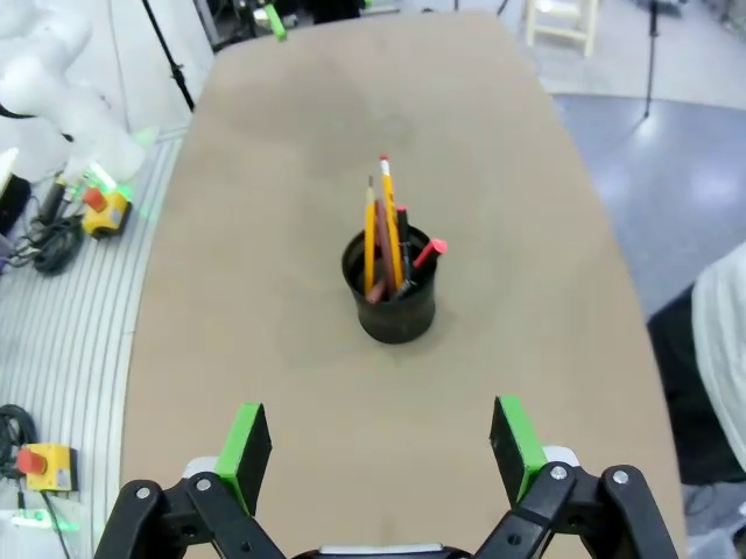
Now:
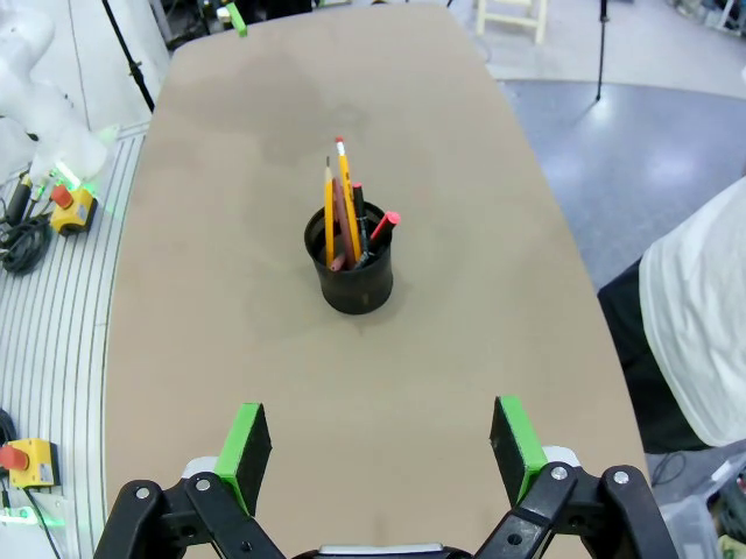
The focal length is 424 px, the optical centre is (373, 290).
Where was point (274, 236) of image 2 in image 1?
[311, 255]
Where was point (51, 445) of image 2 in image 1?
[71, 450]
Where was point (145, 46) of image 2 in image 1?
[189, 48]
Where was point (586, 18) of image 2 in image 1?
[635, 32]
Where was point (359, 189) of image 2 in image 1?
[404, 212]
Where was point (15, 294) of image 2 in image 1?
[44, 294]
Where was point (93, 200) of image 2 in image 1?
[128, 204]
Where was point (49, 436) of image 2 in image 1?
[70, 441]
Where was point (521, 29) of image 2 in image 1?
[570, 42]
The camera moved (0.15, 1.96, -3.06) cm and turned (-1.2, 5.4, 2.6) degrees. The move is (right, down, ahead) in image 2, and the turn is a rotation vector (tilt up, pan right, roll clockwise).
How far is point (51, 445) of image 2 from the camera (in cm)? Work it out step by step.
Same point in image 1: (71, 450)
Lens distortion: too large to triangulate
Depth ≈ 52.2 cm
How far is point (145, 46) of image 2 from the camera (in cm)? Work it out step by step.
Same point in image 1: (189, 48)
Lens distortion: too large to triangulate
Depth ≈ 151.7 cm
